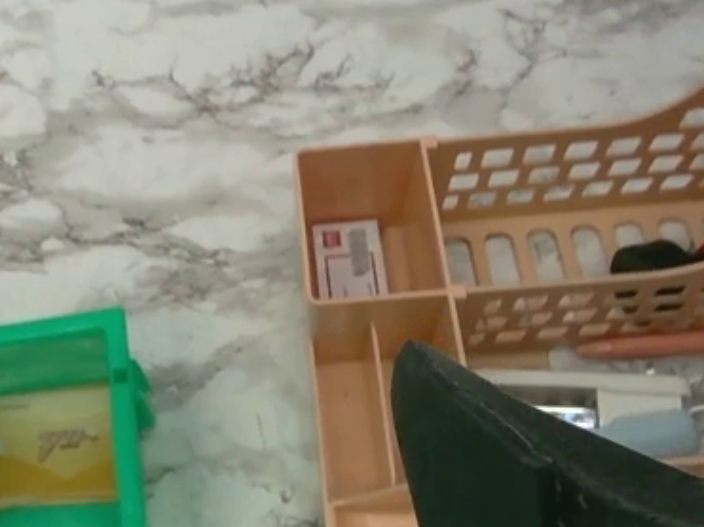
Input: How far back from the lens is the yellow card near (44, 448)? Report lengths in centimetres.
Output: Around 40.8 centimetres.
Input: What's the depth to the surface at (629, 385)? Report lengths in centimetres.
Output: Around 41.9 centimetres.
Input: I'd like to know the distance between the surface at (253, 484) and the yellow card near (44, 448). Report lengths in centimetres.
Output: Around 11.0 centimetres.
